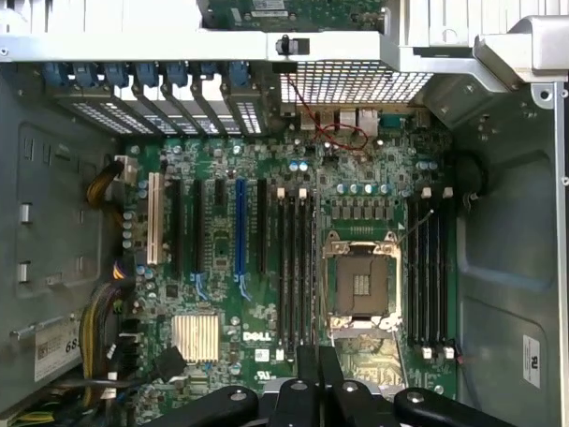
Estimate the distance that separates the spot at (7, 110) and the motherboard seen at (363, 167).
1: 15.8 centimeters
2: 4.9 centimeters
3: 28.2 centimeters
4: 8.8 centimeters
3: 28.2 centimeters
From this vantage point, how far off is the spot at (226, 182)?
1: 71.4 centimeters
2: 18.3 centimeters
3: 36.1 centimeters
3: 36.1 centimeters
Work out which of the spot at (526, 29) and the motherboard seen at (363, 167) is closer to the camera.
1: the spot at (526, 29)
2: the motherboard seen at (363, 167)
1: the spot at (526, 29)
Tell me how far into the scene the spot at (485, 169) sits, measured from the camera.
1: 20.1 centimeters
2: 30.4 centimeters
2: 30.4 centimeters
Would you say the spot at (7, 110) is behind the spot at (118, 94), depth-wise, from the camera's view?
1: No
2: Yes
1: No
